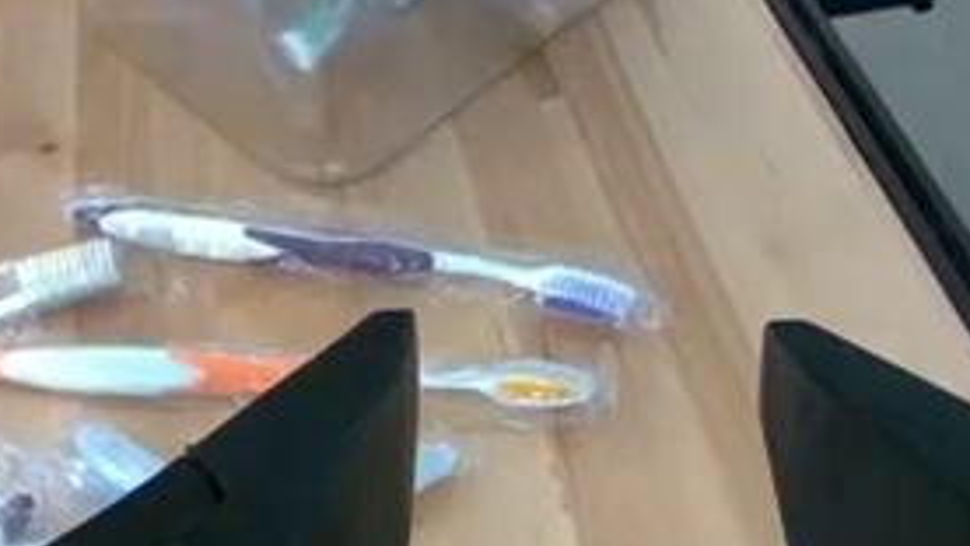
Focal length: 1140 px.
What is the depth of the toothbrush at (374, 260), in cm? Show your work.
Physical size ≈ 19.2 cm
Edges: (71, 212), (645, 303)
Apparent size = √((645 - 71)² + (303 - 212)²) = 581 px
Depth = focal length × physical size / apparent size = 1140 × 19.2 / 581 = 37.7 cm
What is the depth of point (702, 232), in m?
0.38
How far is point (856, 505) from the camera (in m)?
0.08
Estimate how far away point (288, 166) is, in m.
0.39
